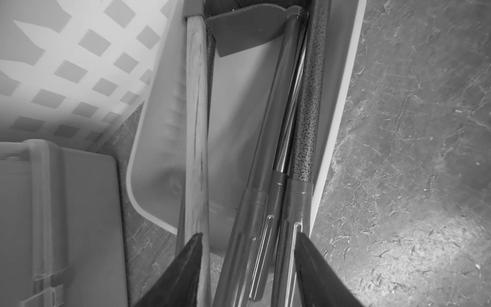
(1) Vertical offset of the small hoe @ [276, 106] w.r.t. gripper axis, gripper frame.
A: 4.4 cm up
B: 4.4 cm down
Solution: A
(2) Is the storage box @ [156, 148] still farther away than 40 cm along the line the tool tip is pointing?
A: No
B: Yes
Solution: A
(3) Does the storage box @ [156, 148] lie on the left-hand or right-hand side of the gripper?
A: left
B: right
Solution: A
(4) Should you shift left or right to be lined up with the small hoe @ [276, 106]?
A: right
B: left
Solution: A
